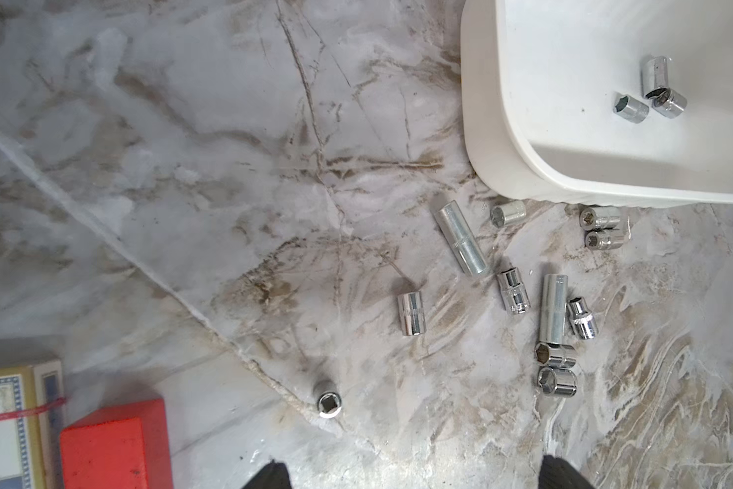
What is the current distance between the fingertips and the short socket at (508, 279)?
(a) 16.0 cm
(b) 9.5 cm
a
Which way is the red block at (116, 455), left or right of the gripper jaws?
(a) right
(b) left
b
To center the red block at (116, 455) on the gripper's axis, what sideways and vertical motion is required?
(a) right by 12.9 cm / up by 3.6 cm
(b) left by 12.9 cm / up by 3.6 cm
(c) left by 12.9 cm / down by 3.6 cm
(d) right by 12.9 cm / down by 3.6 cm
c
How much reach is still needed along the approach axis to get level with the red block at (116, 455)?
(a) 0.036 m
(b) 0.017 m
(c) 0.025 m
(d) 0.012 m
a
